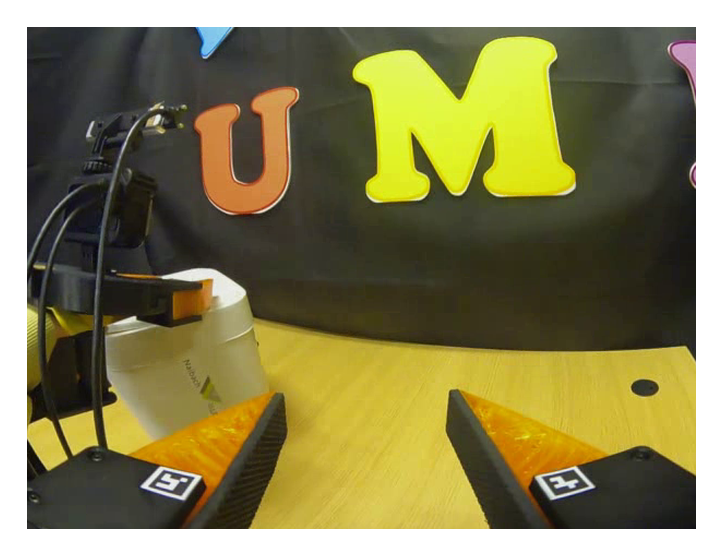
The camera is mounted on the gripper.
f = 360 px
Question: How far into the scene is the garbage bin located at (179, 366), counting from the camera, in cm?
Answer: 33.6 centimeters

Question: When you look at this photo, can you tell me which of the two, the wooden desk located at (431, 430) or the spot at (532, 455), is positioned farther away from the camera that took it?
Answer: the wooden desk located at (431, 430)

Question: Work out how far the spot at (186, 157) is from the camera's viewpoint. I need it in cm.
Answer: 78.8 centimeters

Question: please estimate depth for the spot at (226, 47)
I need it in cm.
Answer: 64.4 centimeters

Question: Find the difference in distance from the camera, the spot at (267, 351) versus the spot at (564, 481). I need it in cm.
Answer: 66.5 centimeters

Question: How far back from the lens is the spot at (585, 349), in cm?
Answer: 56.3 centimeters

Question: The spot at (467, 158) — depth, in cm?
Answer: 51.0 centimeters

